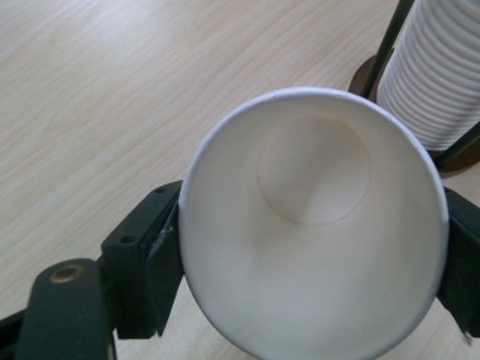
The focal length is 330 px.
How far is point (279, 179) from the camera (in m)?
0.12
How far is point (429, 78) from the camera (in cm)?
17.0
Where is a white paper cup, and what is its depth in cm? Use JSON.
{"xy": [314, 213], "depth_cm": 12.7}
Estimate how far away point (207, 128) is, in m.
0.23
